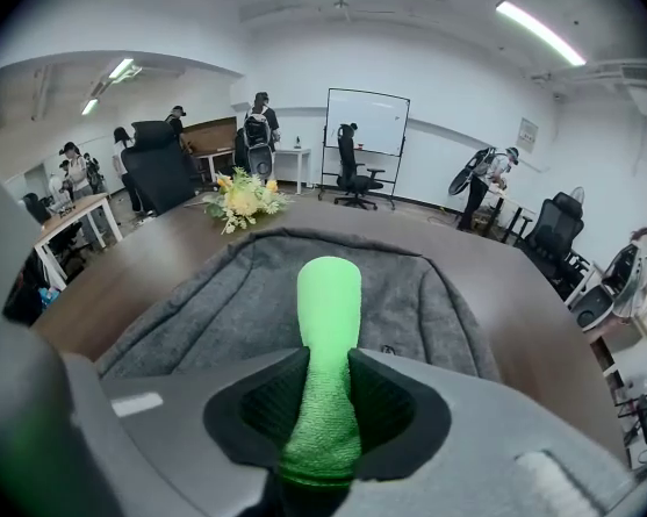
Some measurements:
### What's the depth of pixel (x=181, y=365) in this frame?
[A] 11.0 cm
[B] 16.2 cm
A

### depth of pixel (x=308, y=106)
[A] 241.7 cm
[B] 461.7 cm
A

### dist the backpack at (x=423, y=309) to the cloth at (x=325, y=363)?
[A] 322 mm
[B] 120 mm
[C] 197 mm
B

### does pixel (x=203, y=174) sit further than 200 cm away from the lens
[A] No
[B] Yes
B

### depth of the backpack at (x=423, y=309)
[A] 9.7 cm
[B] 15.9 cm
B

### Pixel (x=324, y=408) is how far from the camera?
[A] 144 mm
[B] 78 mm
B

